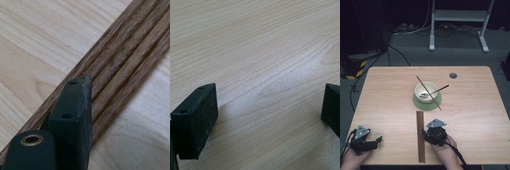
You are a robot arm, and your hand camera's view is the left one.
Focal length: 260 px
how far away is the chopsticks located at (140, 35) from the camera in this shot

roughly 5.6 inches

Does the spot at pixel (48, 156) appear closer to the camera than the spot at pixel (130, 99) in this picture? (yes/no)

yes

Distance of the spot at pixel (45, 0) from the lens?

roughly 6.8 inches

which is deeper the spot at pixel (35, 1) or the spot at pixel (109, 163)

the spot at pixel (35, 1)

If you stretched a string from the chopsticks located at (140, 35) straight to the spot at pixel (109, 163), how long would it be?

roughly 2.8 inches

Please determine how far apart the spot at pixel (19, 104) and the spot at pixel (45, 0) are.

roughly 2.9 inches

